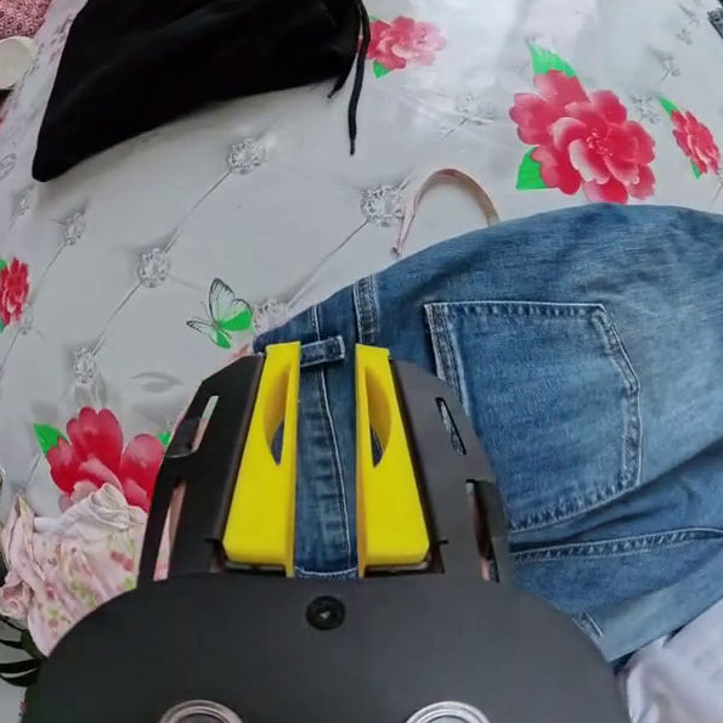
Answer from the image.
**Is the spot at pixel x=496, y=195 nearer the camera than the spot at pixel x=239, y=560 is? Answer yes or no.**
No

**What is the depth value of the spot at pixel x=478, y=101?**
The spot at pixel x=478, y=101 sits about 25.3 cm away.

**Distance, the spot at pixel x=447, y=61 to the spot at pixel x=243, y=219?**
roughly 25.4 cm

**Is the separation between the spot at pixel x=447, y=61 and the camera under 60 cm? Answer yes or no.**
Yes

